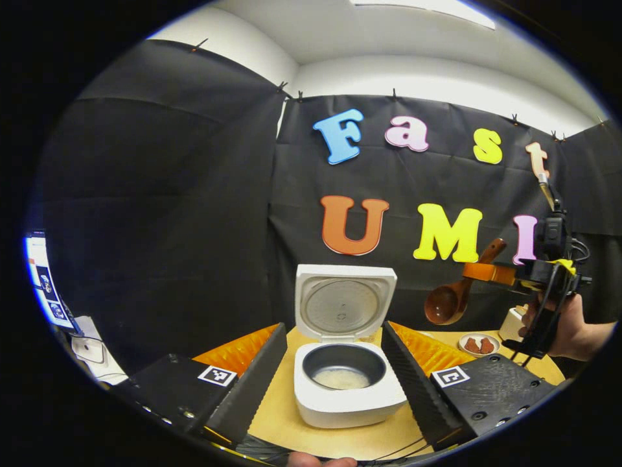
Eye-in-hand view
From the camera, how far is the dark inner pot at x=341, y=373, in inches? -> About 17 inches
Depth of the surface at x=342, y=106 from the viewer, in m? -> About 0.89 metres
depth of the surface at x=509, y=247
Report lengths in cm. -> About 63 centimetres
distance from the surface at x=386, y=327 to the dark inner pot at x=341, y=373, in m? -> About 0.47 metres
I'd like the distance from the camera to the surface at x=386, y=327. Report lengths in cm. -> About 13 centimetres
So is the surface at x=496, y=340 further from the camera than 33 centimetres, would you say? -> Yes
